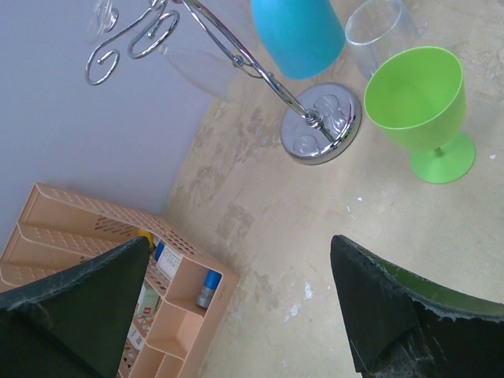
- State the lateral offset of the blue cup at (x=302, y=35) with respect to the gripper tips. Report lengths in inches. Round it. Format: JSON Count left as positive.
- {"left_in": -2}
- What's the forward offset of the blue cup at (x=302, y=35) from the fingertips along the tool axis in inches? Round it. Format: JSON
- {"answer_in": 9}
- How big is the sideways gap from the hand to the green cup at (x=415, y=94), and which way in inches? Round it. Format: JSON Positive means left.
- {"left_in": -7}
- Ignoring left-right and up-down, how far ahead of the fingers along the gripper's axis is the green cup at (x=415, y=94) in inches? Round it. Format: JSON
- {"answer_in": 8}
